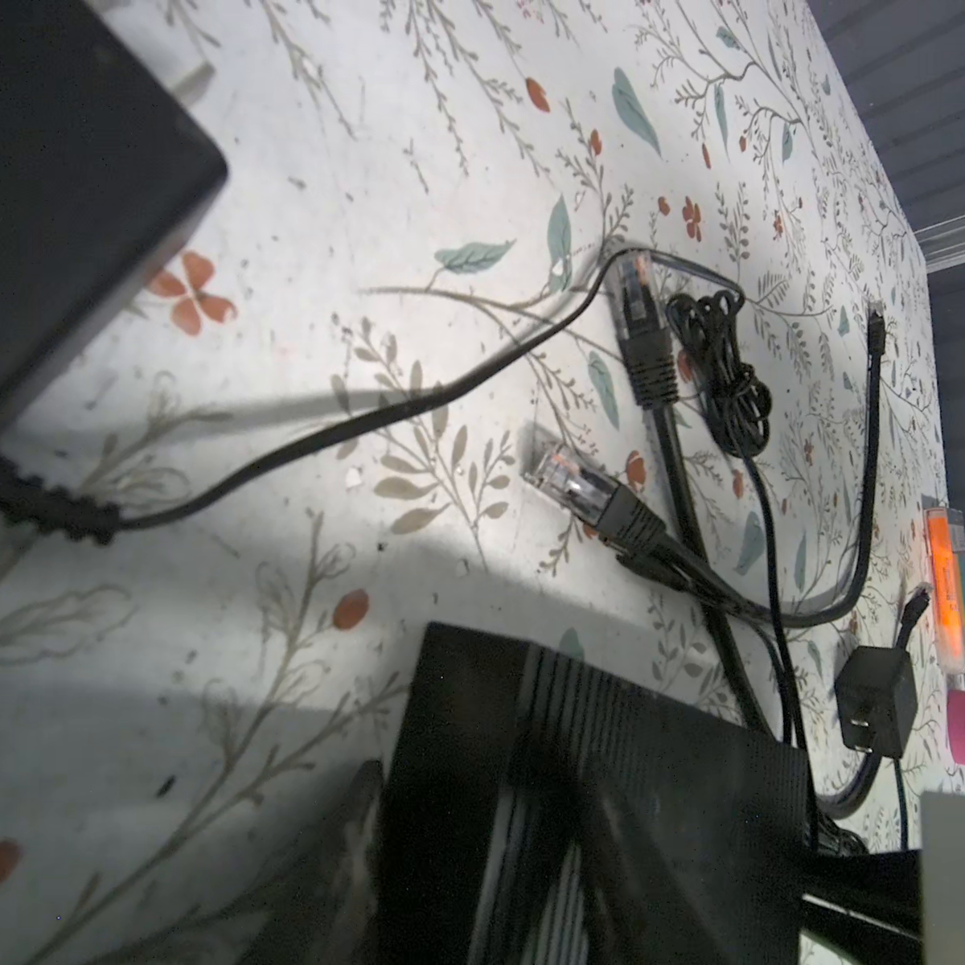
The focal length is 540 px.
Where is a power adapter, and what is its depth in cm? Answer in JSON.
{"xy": [873, 701], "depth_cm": 27.2}
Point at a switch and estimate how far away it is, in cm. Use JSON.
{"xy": [670, 778], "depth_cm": 11.8}
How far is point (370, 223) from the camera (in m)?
0.110
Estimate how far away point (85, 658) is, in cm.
7.2
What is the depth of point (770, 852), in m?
0.154
